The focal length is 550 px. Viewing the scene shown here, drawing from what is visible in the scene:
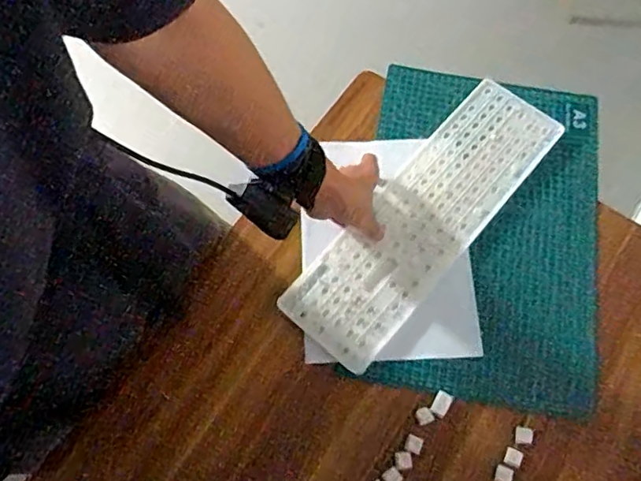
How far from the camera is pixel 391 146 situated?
0.76 metres

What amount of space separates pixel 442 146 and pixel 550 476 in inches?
16.66

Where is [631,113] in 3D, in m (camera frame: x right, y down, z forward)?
(1.062, -0.432, 1.892)

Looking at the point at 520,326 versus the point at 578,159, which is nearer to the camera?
the point at 520,326

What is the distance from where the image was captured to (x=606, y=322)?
2.231 ft

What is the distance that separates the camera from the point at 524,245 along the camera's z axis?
71.7 centimetres

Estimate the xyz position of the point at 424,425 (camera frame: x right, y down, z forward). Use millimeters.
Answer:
(118, 209, 627)

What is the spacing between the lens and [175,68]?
442 millimetres

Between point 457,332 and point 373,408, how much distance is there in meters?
0.14

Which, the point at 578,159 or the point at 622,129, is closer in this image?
the point at 578,159

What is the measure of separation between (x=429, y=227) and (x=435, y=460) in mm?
277

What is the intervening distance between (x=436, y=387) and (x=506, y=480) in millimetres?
121

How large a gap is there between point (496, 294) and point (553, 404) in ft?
0.47

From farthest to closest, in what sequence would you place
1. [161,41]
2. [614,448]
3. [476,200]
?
[476,200]
[614,448]
[161,41]

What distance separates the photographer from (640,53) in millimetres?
1826

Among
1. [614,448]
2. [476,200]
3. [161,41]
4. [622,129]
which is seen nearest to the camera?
[161,41]

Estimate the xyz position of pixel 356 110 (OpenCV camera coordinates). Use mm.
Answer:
(51, -184, 786)

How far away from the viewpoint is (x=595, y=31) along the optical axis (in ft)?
6.12

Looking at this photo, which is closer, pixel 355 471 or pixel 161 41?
pixel 161 41

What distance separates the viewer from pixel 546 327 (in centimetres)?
67.6

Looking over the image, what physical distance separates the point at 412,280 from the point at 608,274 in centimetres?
25.1

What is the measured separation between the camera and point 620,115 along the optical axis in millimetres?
1922

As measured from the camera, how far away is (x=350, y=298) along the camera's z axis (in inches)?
26.59
